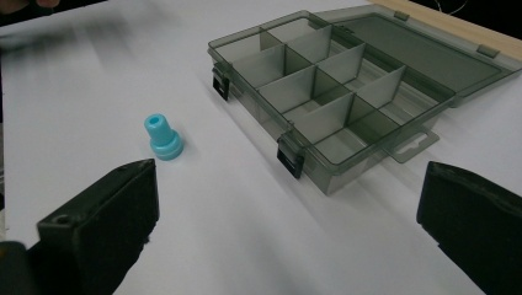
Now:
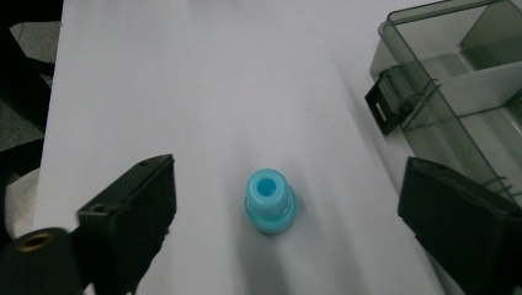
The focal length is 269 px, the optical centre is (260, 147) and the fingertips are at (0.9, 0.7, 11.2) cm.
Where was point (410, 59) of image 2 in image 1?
[222, 60]
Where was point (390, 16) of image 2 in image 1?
[210, 44]
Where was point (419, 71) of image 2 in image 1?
[223, 61]
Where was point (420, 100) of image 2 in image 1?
[229, 75]
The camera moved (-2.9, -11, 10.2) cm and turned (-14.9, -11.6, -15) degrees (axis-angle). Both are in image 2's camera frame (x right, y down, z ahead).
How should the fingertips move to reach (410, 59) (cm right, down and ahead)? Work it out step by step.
Match in image 1: (222, 60)
Lens distortion: small
Corrected for the turn = (222, 60) rotated by (14.9, 11.6, 15) degrees = (312, -27)
Shift in x = 312 - 410 = -98 px
Pixels from centre = 312 - 260 = 52 px
Depth = (focal length * move right - pixels from centre * move ahead) / shift = (269 * (-2.9) - 52 * 10.2) / (-98) = (-780.1 - 530.4) / (-98) = -1310.5 / (-98) = 13.4 cm
Right of the camera = (x - centre x) * depth / focal length = (410 - 260) * 13.4 / 269 = 7.5 cm
Down from the camera = (y - centre y) * depth / focal length = (59 - 147) * 13.4 / 269 = -4.4 cm
From the fingertips = (right, down, depth) - fingertips = (7.5, -4.4, 13.4) - (0.9, 0.7, 11.2) = (6.6, -5.1, 2.2) cm
Would closing now pinch that exact spot? no
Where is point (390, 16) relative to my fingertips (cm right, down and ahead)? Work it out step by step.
Match in image 1: (210, 44)
Lens distortion: small
Corrected for the turn = (210, 44) rotated by (14.9, 11.6, 15) degrees = (304, -49)
Shift in x = 304 - 390 = -86 px
Pixels from centre = 304 - 260 = 44 px
Depth = (focal length * move right - pixels from centre * move ahead) / shift = (269 * (-2.9) - 44 * 10.2) / (-86) = (-780.1 - 448.8) / (-86) = -1228.9 / (-86) = 14.3 cm
Right of the camera ~ 7.0 cm
Down from the camera ~ -7.1 cm
From the fingertips = (right, down, depth) - fingertips = (7.0, -7.1, 14.3) - (0.9, 0.7, 11.2) = (6.1, -7.8, 3.1) cm
Would closing now pinch that exact spot? no
